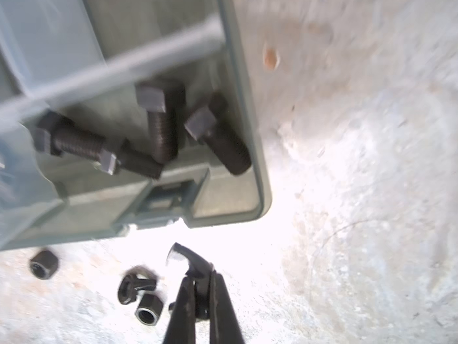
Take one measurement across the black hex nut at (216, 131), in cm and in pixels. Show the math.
Actual span ≈ 4.0 cm
Edge pixels: (198, 104), (244, 172)
Span in pixels = √((244 − 198)² + (172 − 104)²) = 82 px
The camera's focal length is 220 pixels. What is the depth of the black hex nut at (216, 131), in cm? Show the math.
Distance from the camera = focal length × actual span ÷ span in pixels = 220 × 4.0 ÷ 82 = 10.7 cm
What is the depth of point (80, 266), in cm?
19.8
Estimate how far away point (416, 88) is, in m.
0.103
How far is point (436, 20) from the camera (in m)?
0.093
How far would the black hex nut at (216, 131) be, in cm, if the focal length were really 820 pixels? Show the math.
Distance from the camera = focal length × actual span ÷ span in pixels = 820 × 4.0 ÷ 82 = 40.0 cm
